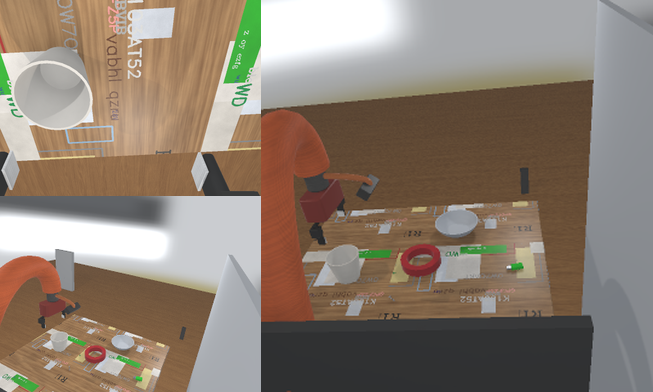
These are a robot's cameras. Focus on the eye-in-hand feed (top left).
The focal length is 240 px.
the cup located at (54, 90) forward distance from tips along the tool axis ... 195 mm
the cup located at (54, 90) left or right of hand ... Left
